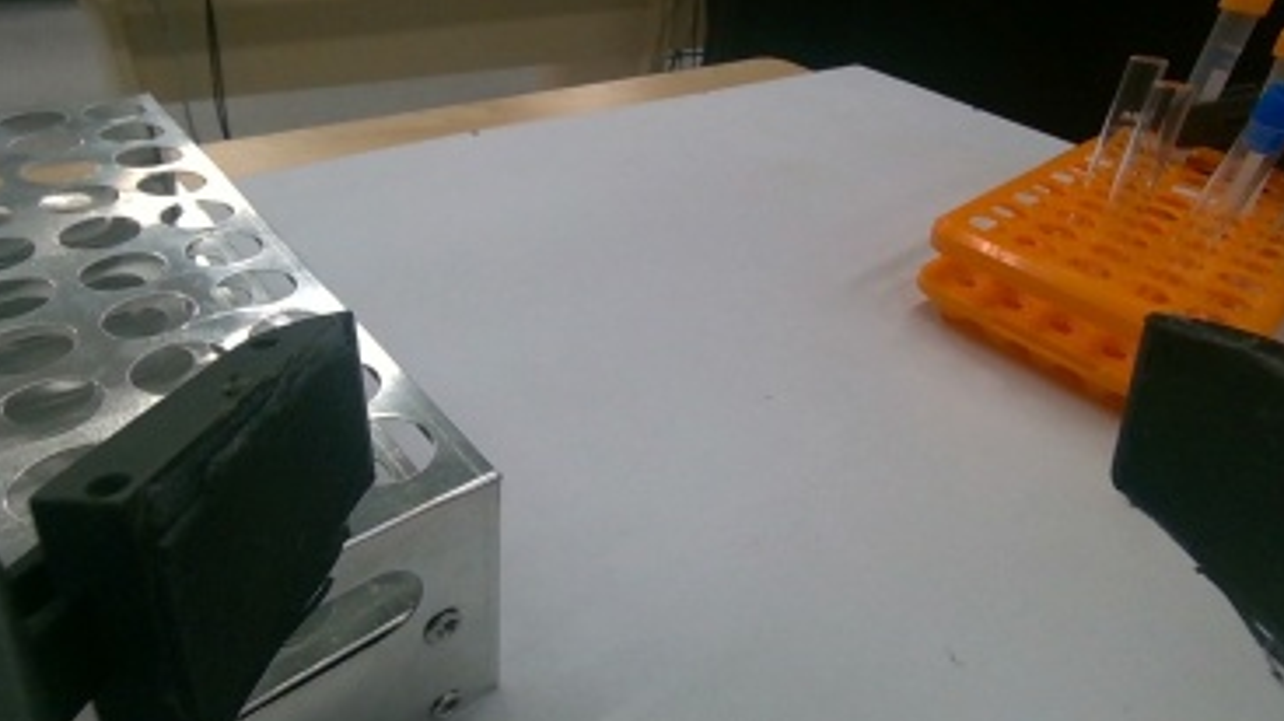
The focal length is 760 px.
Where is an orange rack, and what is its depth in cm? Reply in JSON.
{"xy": [1065, 260], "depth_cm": 30.7}
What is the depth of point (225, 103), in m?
1.42
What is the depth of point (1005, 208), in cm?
34.9
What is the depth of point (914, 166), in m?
0.51
